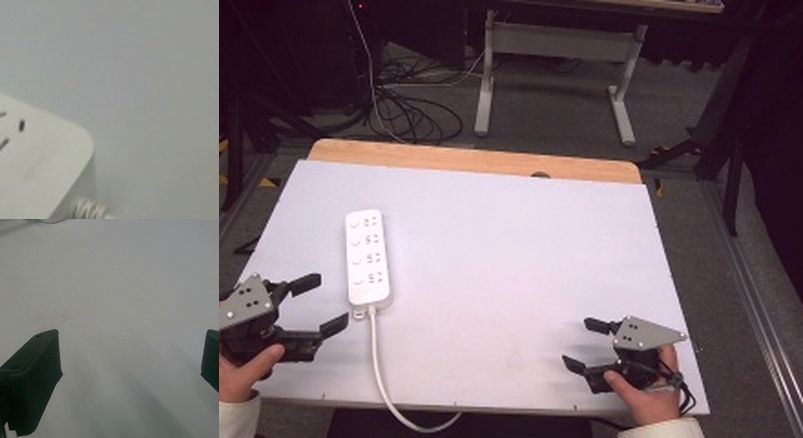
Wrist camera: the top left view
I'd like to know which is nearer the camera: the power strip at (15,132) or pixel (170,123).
The power strip at (15,132)
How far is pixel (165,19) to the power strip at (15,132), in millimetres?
Approx. 184 millimetres
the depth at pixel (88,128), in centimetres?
Approx. 26.7 centimetres
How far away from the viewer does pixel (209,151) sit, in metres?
Approx. 0.258 metres
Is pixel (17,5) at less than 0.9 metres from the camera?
Yes
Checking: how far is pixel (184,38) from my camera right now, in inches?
Approx. 13.3 inches
